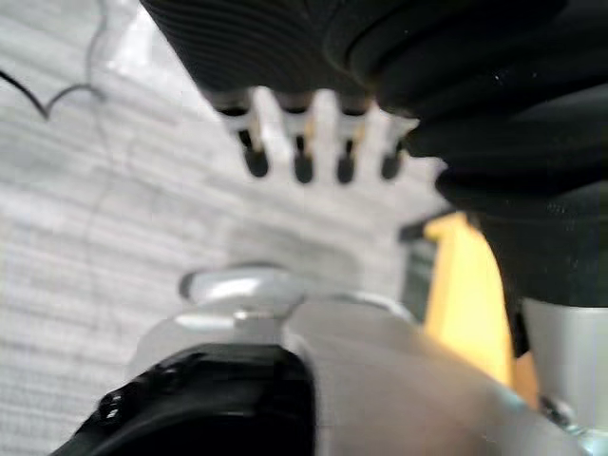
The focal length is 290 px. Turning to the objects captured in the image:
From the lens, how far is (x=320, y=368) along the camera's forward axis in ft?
0.331

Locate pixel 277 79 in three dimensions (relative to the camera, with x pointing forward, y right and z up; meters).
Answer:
(0.109, -0.013, 0.060)

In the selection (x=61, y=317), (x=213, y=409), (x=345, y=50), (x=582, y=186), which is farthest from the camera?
(x=61, y=317)

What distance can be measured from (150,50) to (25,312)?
48.1 centimetres

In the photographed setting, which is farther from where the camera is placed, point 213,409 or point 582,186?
point 213,409

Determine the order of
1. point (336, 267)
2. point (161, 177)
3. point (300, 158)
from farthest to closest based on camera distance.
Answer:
1. point (336, 267)
2. point (161, 177)
3. point (300, 158)

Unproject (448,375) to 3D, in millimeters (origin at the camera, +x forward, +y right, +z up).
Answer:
(103, 49, -50)

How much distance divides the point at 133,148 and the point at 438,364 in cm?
56.0

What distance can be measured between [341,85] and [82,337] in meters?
0.516

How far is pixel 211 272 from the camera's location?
50.4 cm

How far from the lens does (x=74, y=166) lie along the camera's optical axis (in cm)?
45.9

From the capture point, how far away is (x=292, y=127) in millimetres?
165

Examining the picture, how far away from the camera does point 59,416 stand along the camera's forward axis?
39.8cm

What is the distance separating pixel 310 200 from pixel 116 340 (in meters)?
0.408

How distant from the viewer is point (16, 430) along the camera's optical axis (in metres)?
0.377

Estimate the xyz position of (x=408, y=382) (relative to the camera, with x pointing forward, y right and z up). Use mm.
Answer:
(101, 34, -52)

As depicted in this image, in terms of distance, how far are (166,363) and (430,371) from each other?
4.48 inches

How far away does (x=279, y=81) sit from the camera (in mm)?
110

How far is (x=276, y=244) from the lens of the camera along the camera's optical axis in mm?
555

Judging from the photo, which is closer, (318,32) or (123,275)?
(318,32)

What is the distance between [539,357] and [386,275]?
0.579 meters

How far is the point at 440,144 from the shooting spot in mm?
62

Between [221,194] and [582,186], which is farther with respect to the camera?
[221,194]
